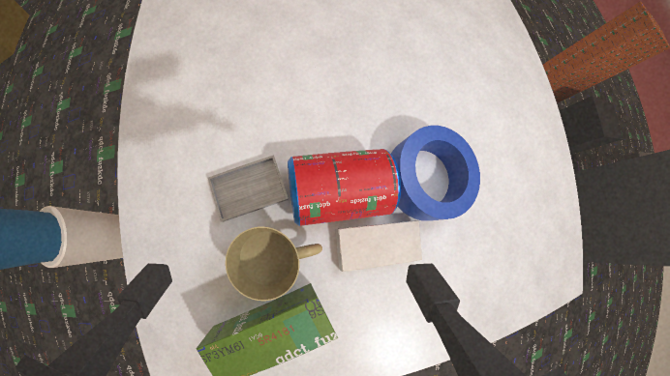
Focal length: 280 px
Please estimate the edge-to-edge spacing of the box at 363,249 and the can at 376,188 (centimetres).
1.1
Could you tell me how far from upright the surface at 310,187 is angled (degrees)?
86
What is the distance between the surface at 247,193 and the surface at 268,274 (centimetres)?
9.8
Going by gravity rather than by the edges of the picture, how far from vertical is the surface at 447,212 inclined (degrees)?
90
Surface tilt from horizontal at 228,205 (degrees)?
0
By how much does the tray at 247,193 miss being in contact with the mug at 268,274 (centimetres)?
2.4
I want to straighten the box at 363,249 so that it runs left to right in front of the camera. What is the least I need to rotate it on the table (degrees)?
6
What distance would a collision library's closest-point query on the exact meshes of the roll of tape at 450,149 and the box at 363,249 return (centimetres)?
0.4
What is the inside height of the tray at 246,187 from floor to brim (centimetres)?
1.0
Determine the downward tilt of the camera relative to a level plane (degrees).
77
